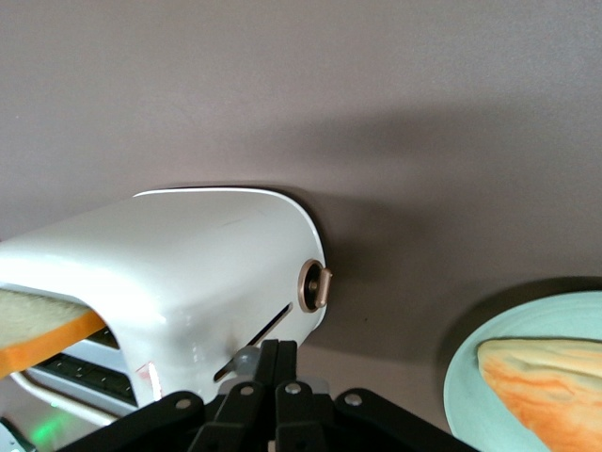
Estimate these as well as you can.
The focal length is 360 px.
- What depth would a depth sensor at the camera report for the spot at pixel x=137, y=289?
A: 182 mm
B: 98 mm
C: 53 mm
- A
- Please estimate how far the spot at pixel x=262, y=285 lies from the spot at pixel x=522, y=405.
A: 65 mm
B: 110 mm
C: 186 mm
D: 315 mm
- C
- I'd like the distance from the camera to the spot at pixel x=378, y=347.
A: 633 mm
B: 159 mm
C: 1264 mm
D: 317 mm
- D
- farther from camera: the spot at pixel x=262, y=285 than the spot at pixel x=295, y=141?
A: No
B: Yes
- A
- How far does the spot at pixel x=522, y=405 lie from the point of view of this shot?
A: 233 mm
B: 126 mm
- A
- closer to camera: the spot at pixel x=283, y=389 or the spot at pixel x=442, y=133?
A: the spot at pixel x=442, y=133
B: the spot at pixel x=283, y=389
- B
